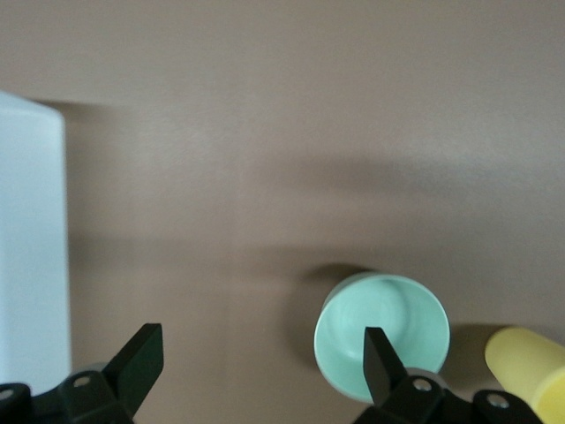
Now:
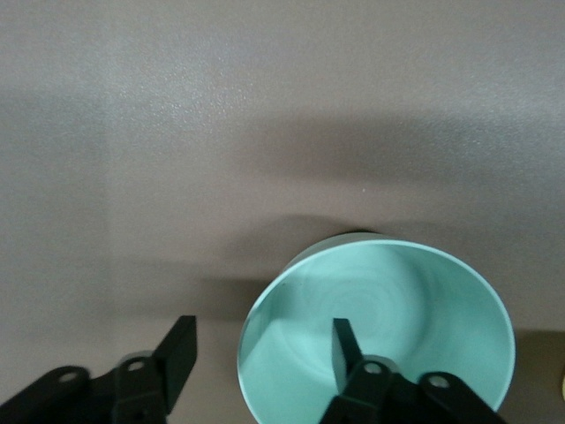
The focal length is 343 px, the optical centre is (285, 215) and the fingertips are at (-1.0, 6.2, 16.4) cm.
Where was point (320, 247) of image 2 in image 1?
[346, 283]
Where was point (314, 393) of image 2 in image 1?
[348, 364]
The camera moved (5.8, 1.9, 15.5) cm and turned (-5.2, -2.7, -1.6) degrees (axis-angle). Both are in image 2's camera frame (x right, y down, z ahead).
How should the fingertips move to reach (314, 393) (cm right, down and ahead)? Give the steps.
Match in image 1: (348, 364)
Lens distortion: small
With the camera's turn undone = (348, 364) rotated by (5.2, 2.7, 1.6) degrees = (359, 331)
Parallax in y = 331 - 393 = -62 px
Pixels from centre = 331 - 215 = 116 px
Depth = (focal length * move down - pixels from centre * move ahead) / parallax = (343 * 1.9 - 116 * 15.5) / (-62) = (651.7 - 1798) / (-62) = -1146.3 / (-62) = 18.5 cm
Right of the camera = (x - centre x) * depth / focal length = (314 - 285) * 18.5 / 343 = 1.6 cm
Down from the camera = (y - centre y) * depth / focal length = (393 - 215) * 18.5 / 343 = 9.6 cm
Offset = (right, down, depth) - fingertips = (1.6, 9.6, 18.5) - (-1.0, 6.2, 16.4) = (2.6, 3.4, 2.1) cm
Would the fingertips close on that exact spot? no
